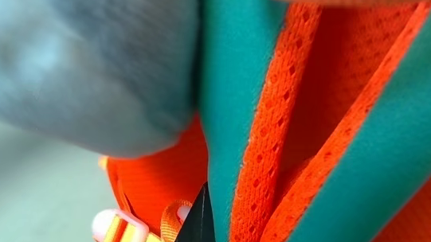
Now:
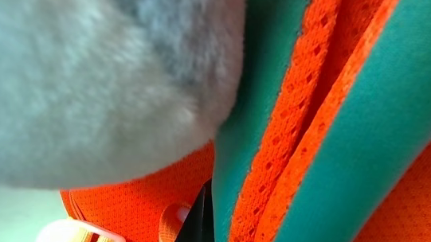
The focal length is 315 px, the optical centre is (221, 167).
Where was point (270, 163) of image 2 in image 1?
moved
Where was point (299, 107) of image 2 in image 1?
moved
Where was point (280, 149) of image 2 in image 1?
moved
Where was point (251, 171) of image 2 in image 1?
moved
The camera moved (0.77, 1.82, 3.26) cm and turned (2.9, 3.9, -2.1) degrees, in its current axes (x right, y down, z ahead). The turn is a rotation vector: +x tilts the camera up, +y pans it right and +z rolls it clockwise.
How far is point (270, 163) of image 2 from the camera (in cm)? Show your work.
In image 1: it moved, so can't triangulate
Estimated depth ≈ 6.3 cm
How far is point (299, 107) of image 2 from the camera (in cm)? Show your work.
In image 1: it moved, so can't triangulate
Estimated depth ≈ 6.0 cm
